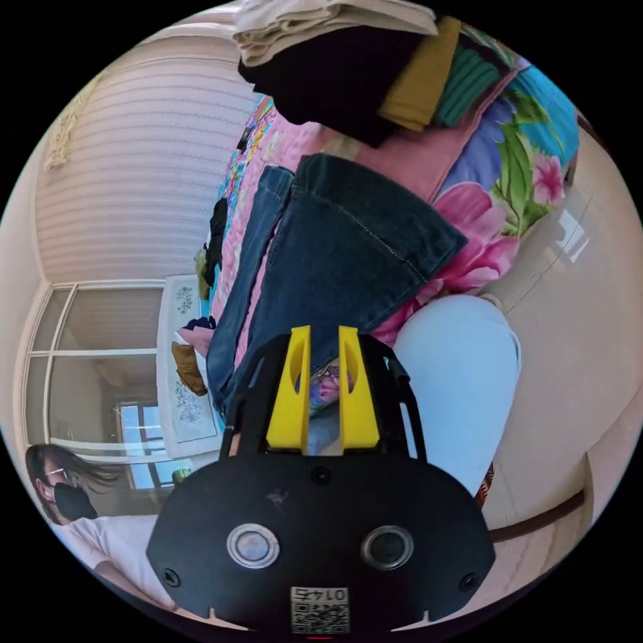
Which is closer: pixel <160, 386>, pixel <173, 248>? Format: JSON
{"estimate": "pixel <160, 386>"}

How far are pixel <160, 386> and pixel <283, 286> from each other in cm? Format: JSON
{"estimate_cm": 164.8}

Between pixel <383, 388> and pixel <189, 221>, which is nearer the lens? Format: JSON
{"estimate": "pixel <383, 388>"}

